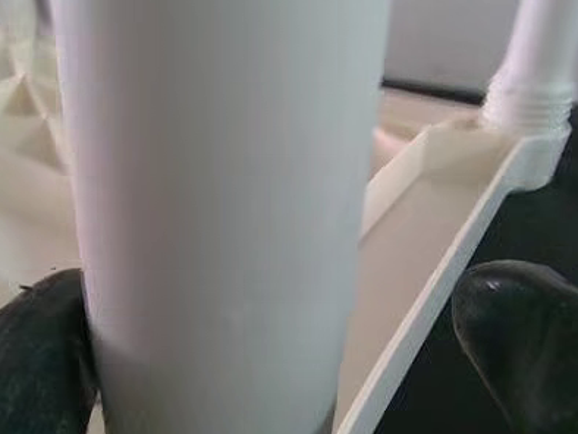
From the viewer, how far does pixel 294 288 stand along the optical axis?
6.7cm

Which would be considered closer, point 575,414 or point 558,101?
point 575,414

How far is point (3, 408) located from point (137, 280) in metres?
0.019

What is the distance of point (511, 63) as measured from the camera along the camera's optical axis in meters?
0.328

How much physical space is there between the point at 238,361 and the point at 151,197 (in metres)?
0.022

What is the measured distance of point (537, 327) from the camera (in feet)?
0.265

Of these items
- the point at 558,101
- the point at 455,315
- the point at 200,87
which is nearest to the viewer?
the point at 200,87

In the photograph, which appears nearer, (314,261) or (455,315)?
(314,261)

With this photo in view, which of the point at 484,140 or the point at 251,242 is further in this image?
the point at 484,140

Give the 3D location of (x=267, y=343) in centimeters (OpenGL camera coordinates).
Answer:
(-0.3, -1.5, -6.8)

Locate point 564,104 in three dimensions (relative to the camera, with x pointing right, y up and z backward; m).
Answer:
(0.145, 0.059, -0.328)

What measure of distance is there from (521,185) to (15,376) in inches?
12.70

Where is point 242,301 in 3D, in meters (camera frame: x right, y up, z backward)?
(-0.005, -0.009, -0.065)

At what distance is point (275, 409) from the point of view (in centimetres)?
7.3

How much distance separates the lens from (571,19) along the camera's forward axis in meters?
0.308

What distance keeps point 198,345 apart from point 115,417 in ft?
0.064

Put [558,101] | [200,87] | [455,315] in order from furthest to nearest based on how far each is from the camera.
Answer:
[558,101], [455,315], [200,87]

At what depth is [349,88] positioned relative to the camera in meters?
0.063

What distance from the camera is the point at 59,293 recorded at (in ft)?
0.247

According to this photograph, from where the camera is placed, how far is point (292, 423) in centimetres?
7.5

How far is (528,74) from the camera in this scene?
0.321 m

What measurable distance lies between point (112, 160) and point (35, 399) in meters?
0.028
